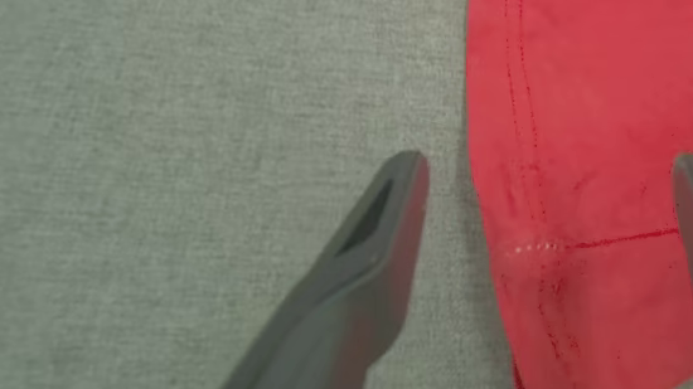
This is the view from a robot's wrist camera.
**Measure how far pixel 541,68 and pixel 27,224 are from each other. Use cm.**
13.3 centimetres

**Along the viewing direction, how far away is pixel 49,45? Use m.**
0.186 metres

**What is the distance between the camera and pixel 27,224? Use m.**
0.161 metres

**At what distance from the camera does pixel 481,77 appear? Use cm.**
17.3 centimetres

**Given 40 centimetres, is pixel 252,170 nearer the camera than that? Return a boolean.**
true

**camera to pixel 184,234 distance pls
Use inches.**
6.2 inches

